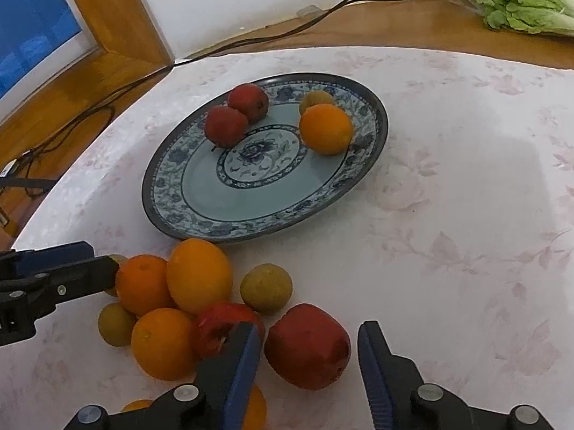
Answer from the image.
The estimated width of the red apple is 3.2 cm.
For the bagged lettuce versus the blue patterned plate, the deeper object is the bagged lettuce.
